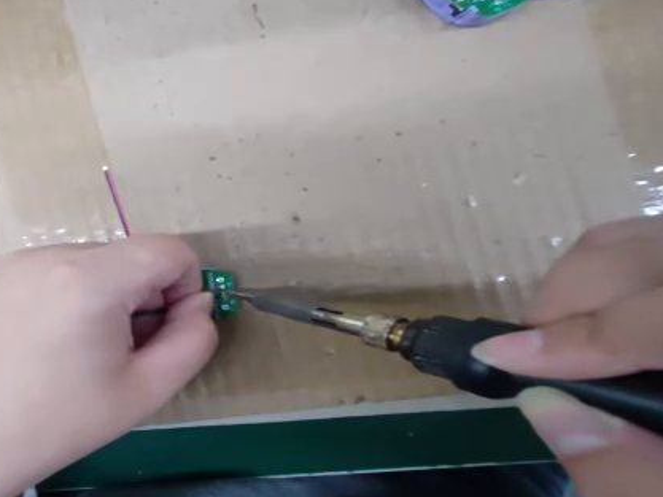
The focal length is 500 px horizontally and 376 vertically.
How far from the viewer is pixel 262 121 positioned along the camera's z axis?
0.207m

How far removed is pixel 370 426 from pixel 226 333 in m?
0.084

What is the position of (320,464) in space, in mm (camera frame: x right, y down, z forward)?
(-4, 123, 228)

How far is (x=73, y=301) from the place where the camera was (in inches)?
4.50

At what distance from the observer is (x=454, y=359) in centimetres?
13.9

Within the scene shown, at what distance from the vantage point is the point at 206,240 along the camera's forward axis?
20.2cm

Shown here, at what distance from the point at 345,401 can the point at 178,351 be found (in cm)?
9.2

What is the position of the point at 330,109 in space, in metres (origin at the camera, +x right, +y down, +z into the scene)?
(-0.001, -0.073, 0.216)

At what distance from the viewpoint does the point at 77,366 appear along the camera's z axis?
0.371 feet

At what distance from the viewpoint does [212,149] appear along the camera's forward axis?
202mm

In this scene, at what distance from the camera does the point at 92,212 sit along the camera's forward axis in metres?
0.187

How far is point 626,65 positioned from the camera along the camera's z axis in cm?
24.6

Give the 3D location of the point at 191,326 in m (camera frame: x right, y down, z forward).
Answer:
(-0.042, 0.034, 0.157)

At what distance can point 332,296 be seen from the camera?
0.704ft
